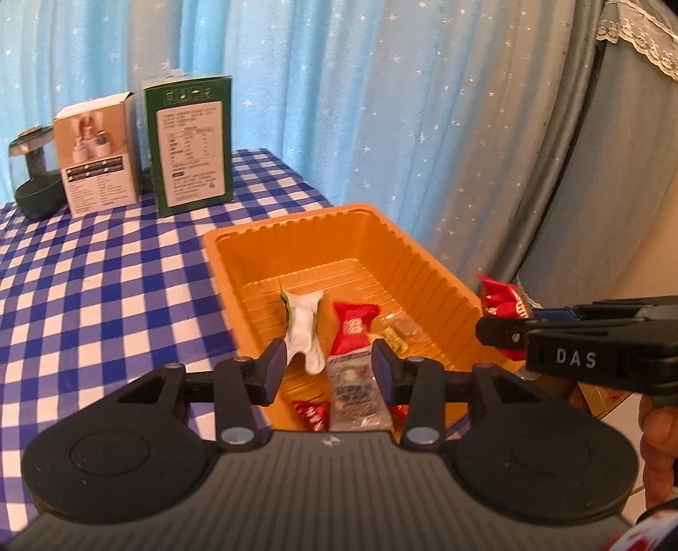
the green carton at x=189, y=144 camera range (centimetres): 39.4
3D dist the white box at x=97, y=155 to the orange plastic tray at x=237, y=271 (centimetres): 33.4
distance from camera to the orange plastic tray at x=237, y=271 (centimetres): 33.5
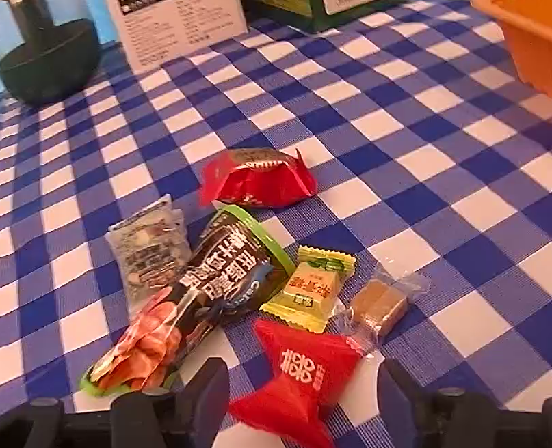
the spot at pixel x=224, y=244 camera range (centimetres): 24.0
3D dist the red packet at x=259, y=179 to the silvery sachet at x=150, y=257 (centimetres): 7.5
distance from camera to the silvery sachet at x=150, y=257 (centimetres): 26.3
